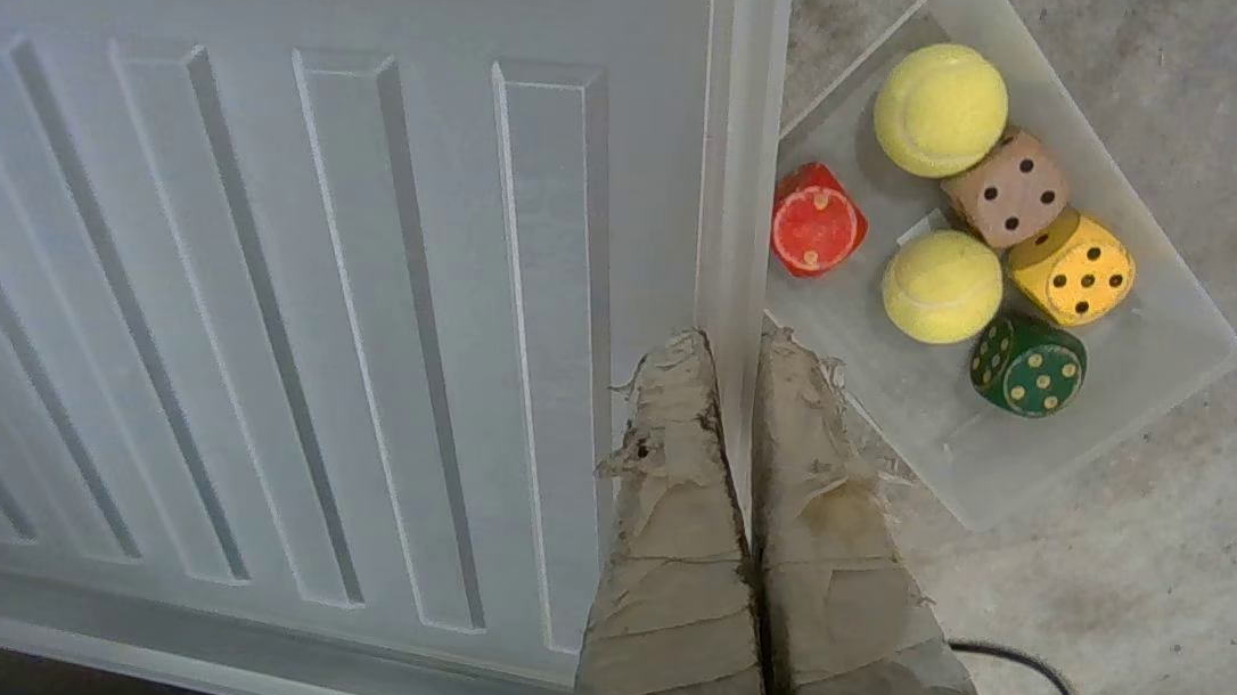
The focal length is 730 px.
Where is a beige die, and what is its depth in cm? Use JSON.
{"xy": [1006, 187], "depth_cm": 38.4}
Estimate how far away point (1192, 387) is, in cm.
40.0
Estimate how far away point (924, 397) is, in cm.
49.1
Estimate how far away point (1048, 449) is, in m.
0.448
